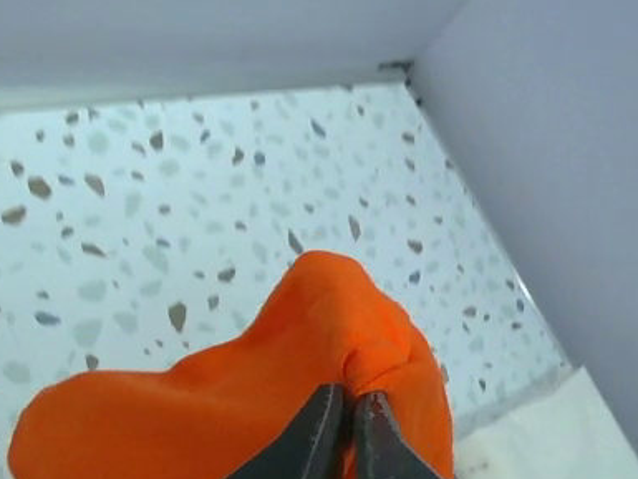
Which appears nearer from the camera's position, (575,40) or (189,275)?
(189,275)

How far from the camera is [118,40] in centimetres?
56.5

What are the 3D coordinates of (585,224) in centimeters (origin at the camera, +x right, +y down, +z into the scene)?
(30.1, -1.8, 70.7)

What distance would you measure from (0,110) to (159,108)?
0.418ft

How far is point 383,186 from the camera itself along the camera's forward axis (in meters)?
0.69

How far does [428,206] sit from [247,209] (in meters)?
0.22

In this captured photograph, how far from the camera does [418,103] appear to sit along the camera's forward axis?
81.2 centimetres

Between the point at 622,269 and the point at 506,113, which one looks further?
the point at 506,113

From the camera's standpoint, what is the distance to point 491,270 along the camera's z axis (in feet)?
2.34

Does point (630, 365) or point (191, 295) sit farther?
point (630, 365)

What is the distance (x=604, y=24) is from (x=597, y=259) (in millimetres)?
249

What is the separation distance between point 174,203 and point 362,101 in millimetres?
282

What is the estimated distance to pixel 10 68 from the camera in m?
0.53

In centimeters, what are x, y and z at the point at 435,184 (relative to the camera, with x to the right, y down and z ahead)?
(13.3, -6.2, 73.6)

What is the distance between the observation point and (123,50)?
22.66 inches

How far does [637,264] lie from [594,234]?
5.8 centimetres

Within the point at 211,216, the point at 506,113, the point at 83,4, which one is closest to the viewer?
the point at 83,4

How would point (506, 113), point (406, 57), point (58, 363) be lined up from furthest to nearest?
point (406, 57) → point (506, 113) → point (58, 363)

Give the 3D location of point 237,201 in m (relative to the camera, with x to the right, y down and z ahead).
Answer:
(-0.071, -0.033, 0.590)

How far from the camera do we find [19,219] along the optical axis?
48.7 cm

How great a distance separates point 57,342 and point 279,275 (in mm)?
188

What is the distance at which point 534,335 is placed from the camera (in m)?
0.69

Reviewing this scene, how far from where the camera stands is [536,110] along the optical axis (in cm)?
73.1
